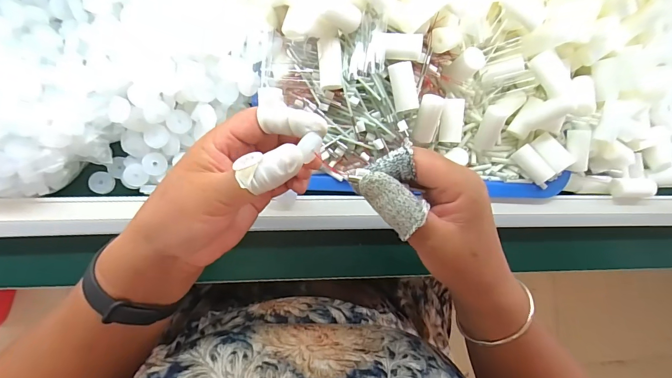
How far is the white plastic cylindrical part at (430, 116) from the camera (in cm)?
32.2
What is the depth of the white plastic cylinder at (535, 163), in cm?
36.1
